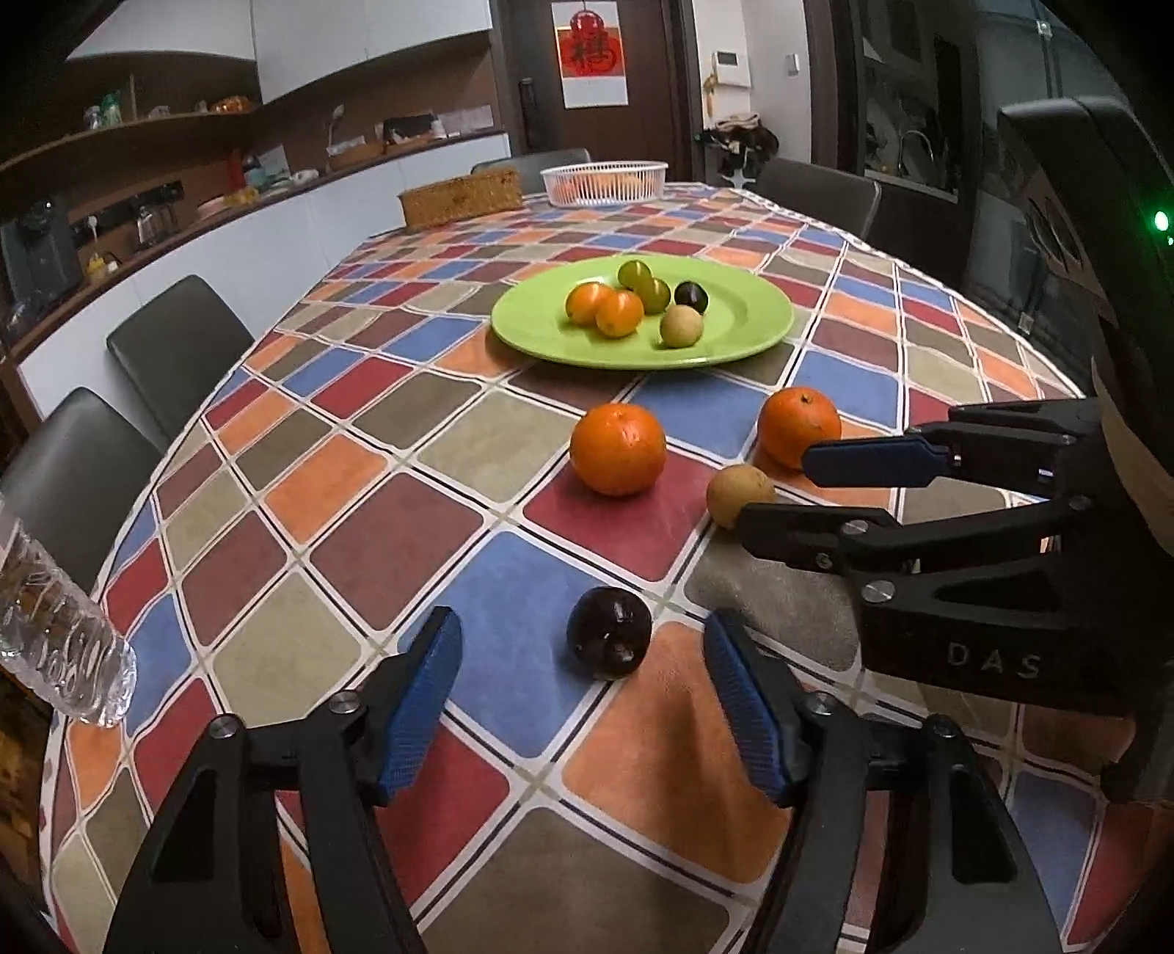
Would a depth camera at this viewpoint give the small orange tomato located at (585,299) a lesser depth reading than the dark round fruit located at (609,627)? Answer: No
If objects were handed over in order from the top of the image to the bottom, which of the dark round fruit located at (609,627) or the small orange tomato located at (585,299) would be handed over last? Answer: The dark round fruit
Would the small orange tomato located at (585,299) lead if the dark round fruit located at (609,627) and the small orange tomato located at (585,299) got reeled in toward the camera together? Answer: No
